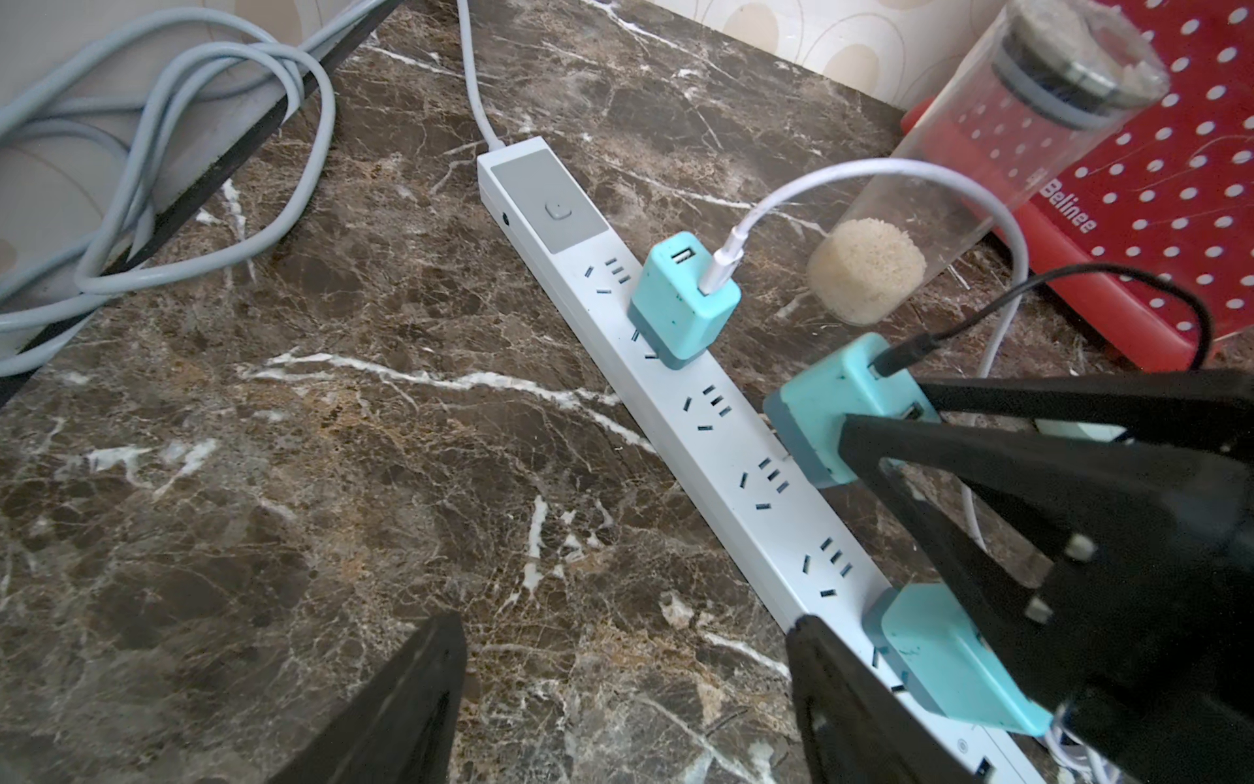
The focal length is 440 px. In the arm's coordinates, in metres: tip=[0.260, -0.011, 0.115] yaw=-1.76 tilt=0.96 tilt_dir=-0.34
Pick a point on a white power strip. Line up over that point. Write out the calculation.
White power strip: at (807, 567)
Going straight down, the gripper lands at: (568, 637)
Error right in the picture: about 0.098 m
Error up in the picture: about 0.026 m
Picture right, in the arm's axes = (cos(yaw), sin(yaw)) = (cos(-1.76), sin(-1.76)) = (-0.188, -0.982)
Picture up, in the arm's axes = (-sin(yaw), cos(yaw)) = (0.982, -0.188)
Move = error right * picture right + error up * picture up = 0.098 * (-0.188, -0.982) + 0.026 * (0.982, -0.188) = (0.007, -0.101) m
New position = tip + move = (0.260, -0.011) + (0.007, -0.101) = (0.267, -0.112) m
Distance to move = sqrt(0.007^2 + (-0.101)^2) = 0.101 m
Lined up to begin with (within 0.02 m)? 0.101 >= 0.02, so no
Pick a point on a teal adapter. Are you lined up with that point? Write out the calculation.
Teal adapter: at (838, 387)
Going straight down, the gripper lands at: (568, 637)
Error right in the picture: about 0.076 m
Error up in the picture: about 0.071 m
Picture right, in the arm's axes = (cos(yaw), sin(yaw)) = (cos(-1.76), sin(-1.76)) = (-0.188, -0.982)
Picture up, in the arm's axes = (-sin(yaw), cos(yaw)) = (0.982, -0.188)
Move = error right * picture right + error up * picture up = 0.076 * (-0.188, -0.982) + 0.071 * (0.982, -0.188) = (0.055, -0.088) m
New position = tip + move = (0.260, -0.011) + (0.055, -0.088) = (0.315, -0.099) m
Distance to move = sqrt(0.055^2 + (-0.088)^2) = 0.104 m
Lined up (within 0.02 m)? 0.104 >= 0.02, so no
